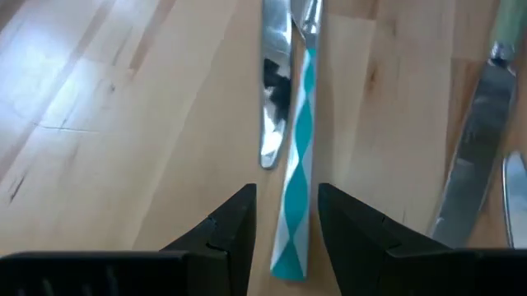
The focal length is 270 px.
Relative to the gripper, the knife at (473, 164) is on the right.
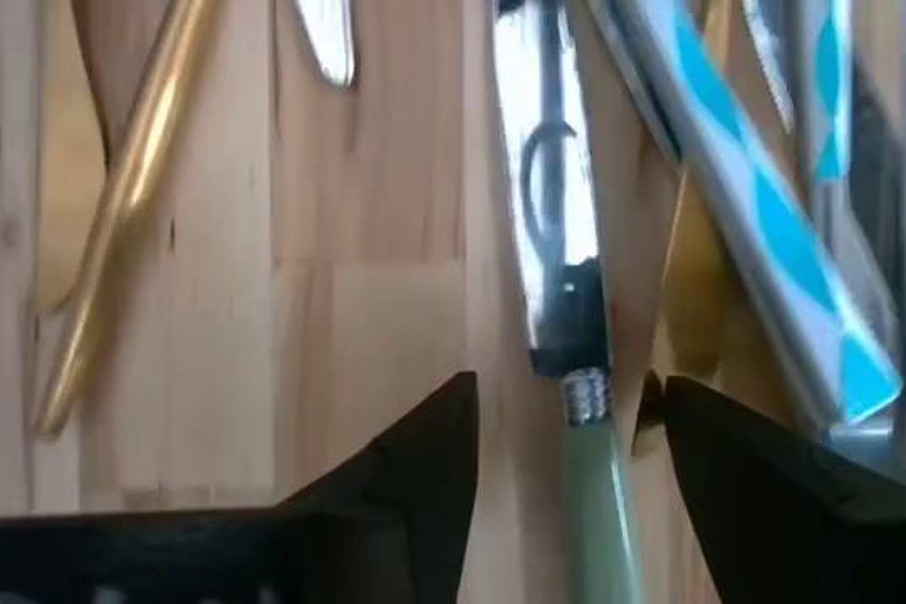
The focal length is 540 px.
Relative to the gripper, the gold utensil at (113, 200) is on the left.
